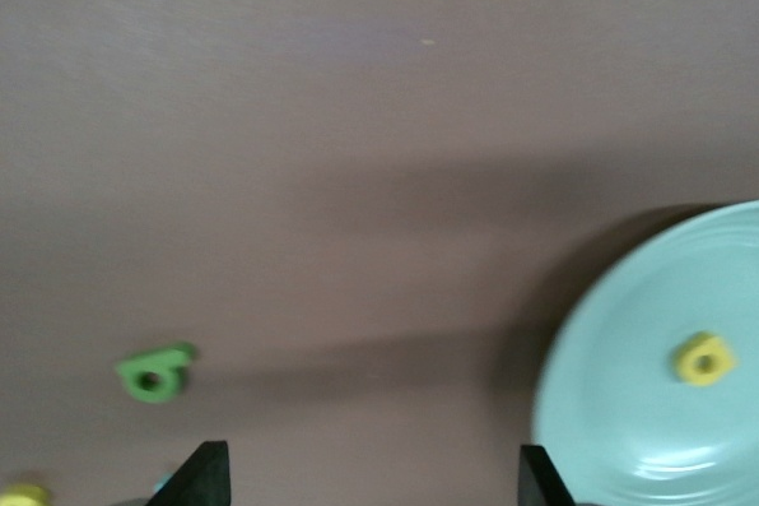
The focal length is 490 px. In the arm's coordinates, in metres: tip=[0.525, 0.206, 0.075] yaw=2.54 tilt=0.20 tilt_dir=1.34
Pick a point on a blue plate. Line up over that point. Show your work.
Blue plate: at (715, 459)
Going straight down, the gripper lands at: (374, 350)
Offset right in the image ≈ 0.187 m
Offset up in the image ≈ -0.074 m
Image right, in the arm's axes = (cos(yaw), sin(yaw)) = (cos(2.54), sin(2.54)) = (-0.824, 0.566)
Image up, in the arm's axes = (-sin(yaw), cos(yaw)) = (-0.566, -0.824)
Move = offset right × image right + offset up × image up = 0.187 × (-0.824, 0.566) + (-0.074) × (-0.566, -0.824) = (-0.112, 0.167) m
New position = tip + move = (0.525, 0.206) + (-0.112, 0.167) = (0.413, 0.373) m
Length of the move = √((-0.112)² + 0.167²) = 0.201 m
Lined up already (within 0.02 m)? 0.201 ≥ 0.02, so no
